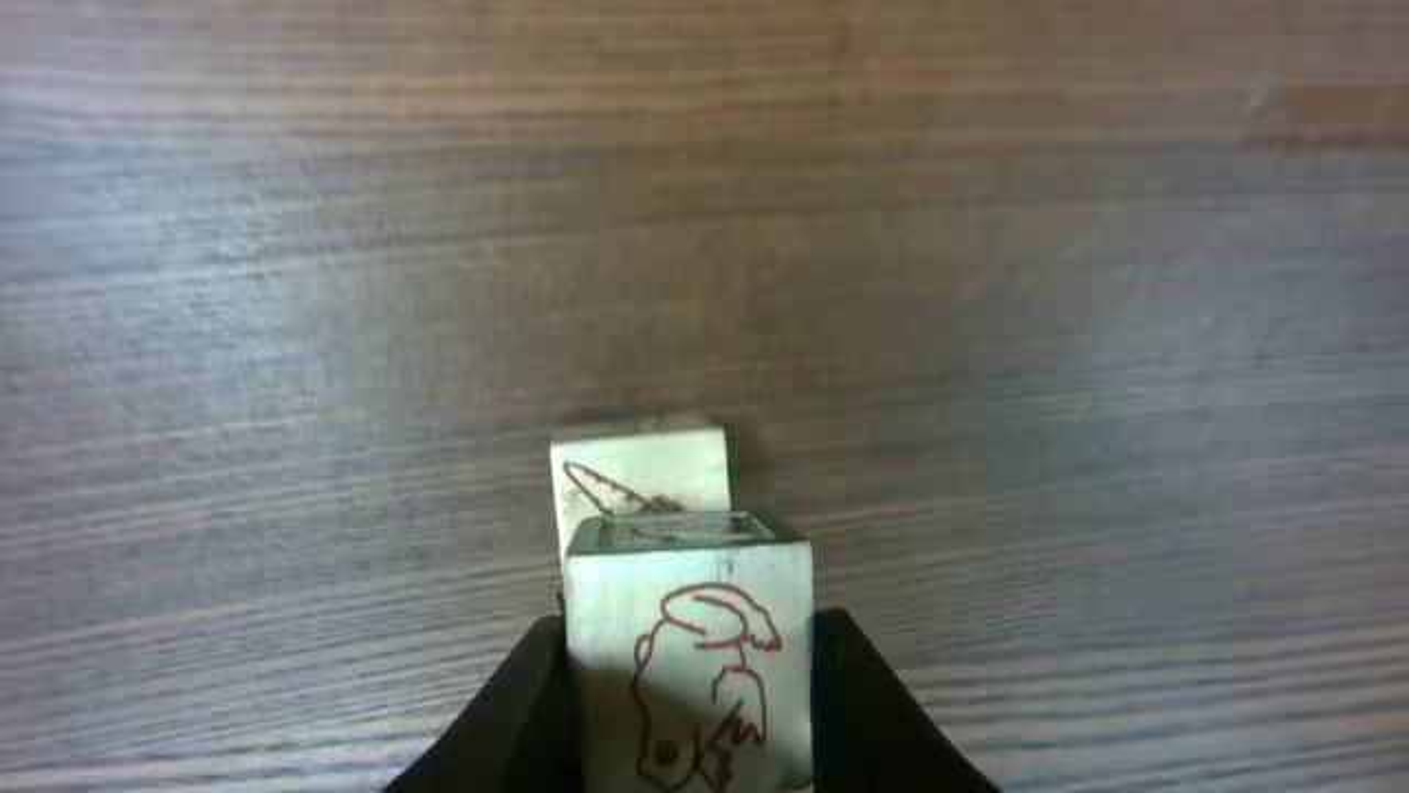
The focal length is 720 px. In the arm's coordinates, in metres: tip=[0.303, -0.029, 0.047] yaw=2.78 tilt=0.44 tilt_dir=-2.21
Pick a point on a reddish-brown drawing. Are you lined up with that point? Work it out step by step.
Reddish-brown drawing: at (712, 626)
Going straight down, the gripper lands at: (698, 652)
Offset right in the picture ≈ 0.000 m
Offset up in the picture ≈ 0.008 m
Picture right, in the arm's axes = (cos(yaw), sin(yaw)) = (cos(2.78), sin(2.78)) = (-0.935, 0.354)
Picture up, in the arm's axes = (-sin(yaw), cos(yaw)) = (-0.354, -0.935)
Move = offset right × picture right + offset up × picture up = 0.000 × (-0.935, 0.354) + 0.008 × (-0.354, -0.935) = (-0.003, -0.007) m
Goal = tip + move = (0.303, -0.029) + (-0.003, -0.007) = (0.300, -0.036) m
Length of the move = √((-0.003)² + (-0.007)²) = 0.008 m
Lined up (within 0.02 m)? 0.008 < 0.02, so yes
